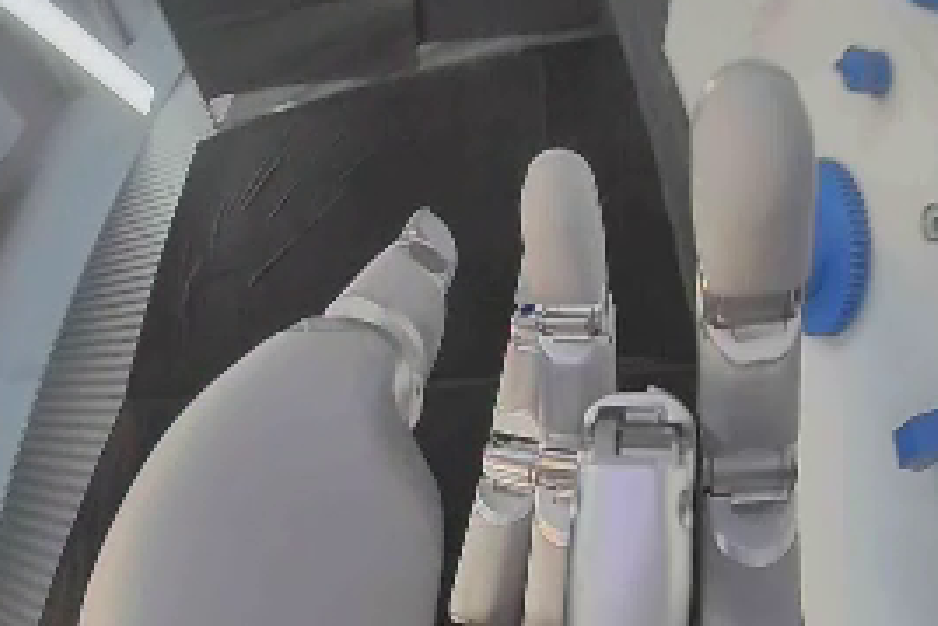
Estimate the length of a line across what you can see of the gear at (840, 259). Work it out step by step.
Real span ≈ 5.5 cm
Endpoints: (835, 335), (847, 167)
Span in the image = √((847 − 835)² + (335 − 167)²) = 168 px
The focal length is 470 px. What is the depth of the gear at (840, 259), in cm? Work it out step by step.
Distance from the camera = focal length × real span / span in the image = 470 × 5.5 / 168 = 15.4 cm
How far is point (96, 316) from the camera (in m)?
1.31
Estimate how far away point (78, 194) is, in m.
1.57
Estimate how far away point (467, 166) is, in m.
0.98
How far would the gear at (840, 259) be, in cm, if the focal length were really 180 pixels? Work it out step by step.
Distance from the camera = focal length × real span / span in the image = 180 × 5.5 / 168 = 5.9 cm
